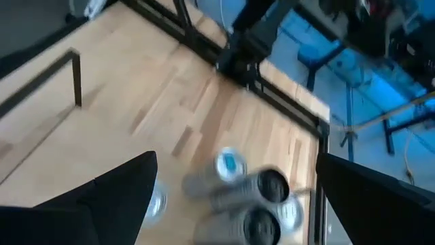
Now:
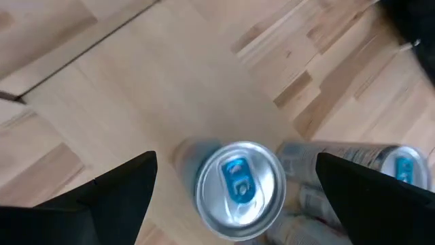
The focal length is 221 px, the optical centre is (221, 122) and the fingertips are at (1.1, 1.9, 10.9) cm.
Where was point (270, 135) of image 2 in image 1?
[174, 176]
